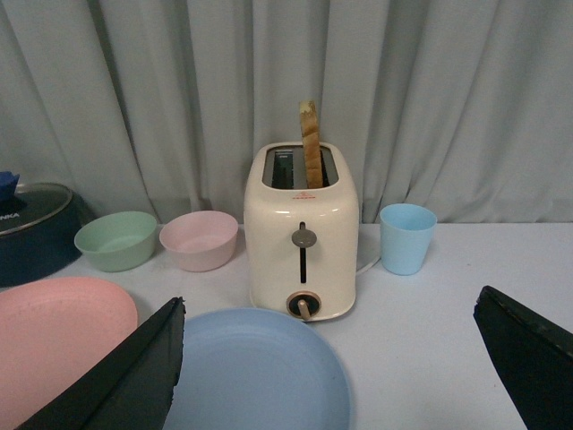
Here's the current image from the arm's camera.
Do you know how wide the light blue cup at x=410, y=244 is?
2.6 in.
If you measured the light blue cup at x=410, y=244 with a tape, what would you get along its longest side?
4.0 in.
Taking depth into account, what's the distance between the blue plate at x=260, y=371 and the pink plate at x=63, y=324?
10.1 in.
